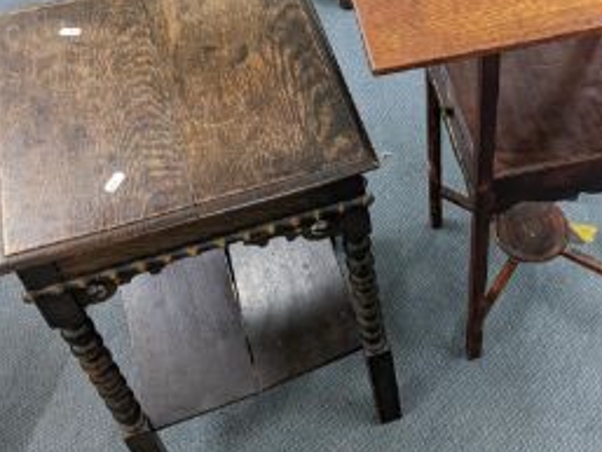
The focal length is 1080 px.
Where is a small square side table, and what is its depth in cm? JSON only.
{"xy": [186, 188], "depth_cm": 120.2}
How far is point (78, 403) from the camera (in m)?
1.700
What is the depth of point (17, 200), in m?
1.192
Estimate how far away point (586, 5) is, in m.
1.098
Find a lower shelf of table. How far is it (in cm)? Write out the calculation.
Position in the image: (235, 324)
Edge pixels: (134, 364), (343, 284)
Apparent size = √((343 - 134)² + (364 - 284)²) = 224 px
Real size ≈ 33.1 cm
Depth = focal length · real size / apparent size = 1080 · 33.1 / 224 = 159.6 cm
